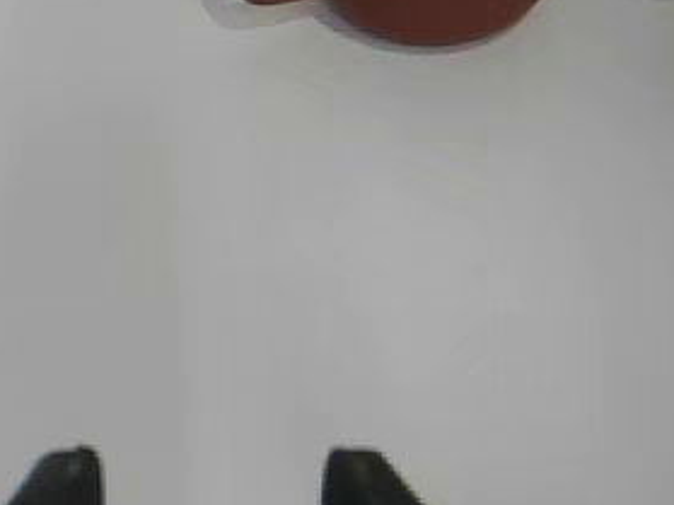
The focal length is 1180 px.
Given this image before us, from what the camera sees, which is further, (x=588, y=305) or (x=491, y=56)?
(x=491, y=56)

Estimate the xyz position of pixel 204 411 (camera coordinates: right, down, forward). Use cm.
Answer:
(-3.7, 4.5, 33.2)

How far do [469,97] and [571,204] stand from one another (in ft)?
0.18

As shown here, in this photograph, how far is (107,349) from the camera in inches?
13.53

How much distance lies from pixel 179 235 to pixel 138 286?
23 mm

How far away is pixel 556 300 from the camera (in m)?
0.36

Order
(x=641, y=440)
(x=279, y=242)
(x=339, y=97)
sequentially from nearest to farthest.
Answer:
(x=641, y=440) → (x=279, y=242) → (x=339, y=97)

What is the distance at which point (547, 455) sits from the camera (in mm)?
329

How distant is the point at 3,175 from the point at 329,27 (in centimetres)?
13.3

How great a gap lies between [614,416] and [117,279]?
14.8cm

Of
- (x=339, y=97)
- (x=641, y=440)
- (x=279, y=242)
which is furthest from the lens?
(x=339, y=97)

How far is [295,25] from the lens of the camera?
1.442 feet

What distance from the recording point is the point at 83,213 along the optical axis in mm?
376

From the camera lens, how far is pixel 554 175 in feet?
1.30

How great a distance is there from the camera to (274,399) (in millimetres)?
336

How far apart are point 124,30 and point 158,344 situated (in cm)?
14.4

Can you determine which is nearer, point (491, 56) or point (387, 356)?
point (387, 356)

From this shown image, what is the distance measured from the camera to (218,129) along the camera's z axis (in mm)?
403

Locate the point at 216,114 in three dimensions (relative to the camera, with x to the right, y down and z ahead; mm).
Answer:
(-42, -48, 408)

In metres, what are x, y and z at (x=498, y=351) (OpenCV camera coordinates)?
(0.045, 0.028, 0.350)

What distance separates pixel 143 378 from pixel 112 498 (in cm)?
3.9

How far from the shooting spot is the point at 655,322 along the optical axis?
1.178 feet

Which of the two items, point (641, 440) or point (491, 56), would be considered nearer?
point (641, 440)
